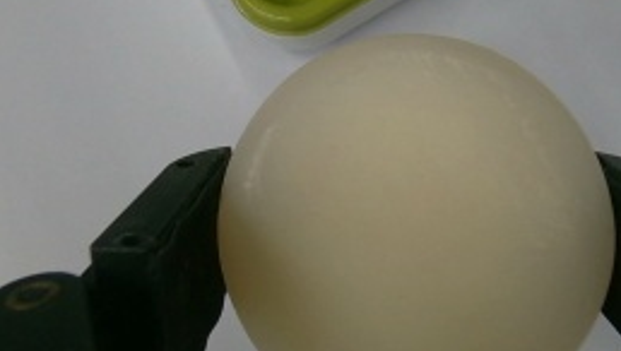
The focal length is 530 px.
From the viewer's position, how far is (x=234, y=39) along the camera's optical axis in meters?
0.208

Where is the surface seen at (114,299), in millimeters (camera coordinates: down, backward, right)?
(15, -68, -24)

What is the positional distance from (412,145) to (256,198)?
0.081 feet

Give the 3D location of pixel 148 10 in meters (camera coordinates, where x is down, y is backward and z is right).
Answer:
(-0.067, -0.215, -0.066)

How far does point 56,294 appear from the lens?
6.7 cm

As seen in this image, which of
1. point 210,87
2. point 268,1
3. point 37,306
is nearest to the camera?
point 37,306

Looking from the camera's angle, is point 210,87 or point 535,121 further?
point 210,87

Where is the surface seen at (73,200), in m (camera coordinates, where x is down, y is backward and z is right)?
(0.010, -0.217, -0.094)

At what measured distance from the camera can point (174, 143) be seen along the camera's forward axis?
0.692ft

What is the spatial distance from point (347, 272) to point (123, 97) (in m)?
0.166

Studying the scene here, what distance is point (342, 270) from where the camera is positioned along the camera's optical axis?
7.7 centimetres

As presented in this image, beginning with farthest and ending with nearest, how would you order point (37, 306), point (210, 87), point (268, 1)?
1. point (210, 87)
2. point (268, 1)
3. point (37, 306)

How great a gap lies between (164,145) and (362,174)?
0.495 ft

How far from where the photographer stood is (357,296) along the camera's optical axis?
77 millimetres

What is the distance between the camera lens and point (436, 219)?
7.4 cm

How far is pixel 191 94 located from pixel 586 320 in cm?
16.9

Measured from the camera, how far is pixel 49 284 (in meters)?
0.069

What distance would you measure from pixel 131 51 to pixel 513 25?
15.2 cm

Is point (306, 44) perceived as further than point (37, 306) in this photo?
Yes

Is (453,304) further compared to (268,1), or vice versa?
(268,1)

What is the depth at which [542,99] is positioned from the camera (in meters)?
0.077

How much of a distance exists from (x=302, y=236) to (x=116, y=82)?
16.5 centimetres

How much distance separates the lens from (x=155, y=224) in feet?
0.237
